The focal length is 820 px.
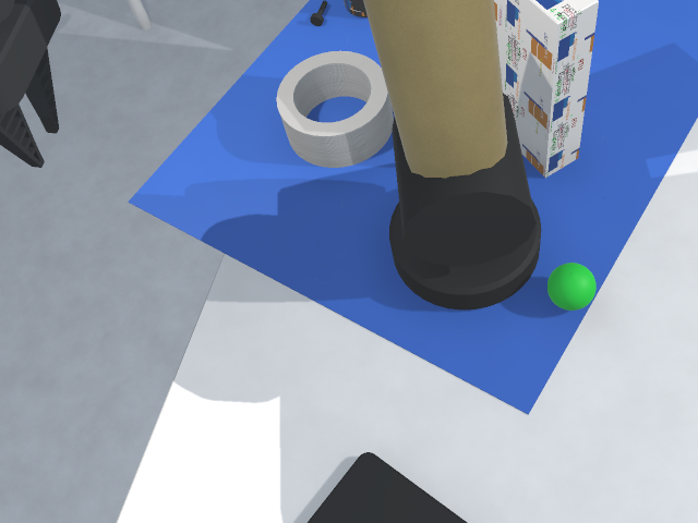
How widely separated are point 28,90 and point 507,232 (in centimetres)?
35.3

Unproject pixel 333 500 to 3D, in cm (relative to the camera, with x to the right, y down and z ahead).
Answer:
(-1.2, 18.2, 62.7)

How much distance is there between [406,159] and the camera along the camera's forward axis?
0.626m

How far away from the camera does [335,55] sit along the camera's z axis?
2.684ft

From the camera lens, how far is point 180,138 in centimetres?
177.0

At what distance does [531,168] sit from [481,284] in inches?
6.16

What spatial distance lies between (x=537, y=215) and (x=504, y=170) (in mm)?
126

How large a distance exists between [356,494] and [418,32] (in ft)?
1.141

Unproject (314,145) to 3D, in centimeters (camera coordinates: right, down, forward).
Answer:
(-3.2, -11.0, 78.2)

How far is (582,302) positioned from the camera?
2.177ft

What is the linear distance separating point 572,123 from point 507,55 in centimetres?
8.3

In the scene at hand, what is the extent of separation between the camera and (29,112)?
6.168 ft

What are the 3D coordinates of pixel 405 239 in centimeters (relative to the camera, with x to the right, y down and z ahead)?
(4.2, -1.7, 62.1)

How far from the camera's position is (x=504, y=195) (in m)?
0.579

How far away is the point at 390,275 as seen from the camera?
2.408 ft

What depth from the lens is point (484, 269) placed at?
682mm

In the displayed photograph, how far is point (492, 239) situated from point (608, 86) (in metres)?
0.279

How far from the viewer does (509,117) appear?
2.086 feet
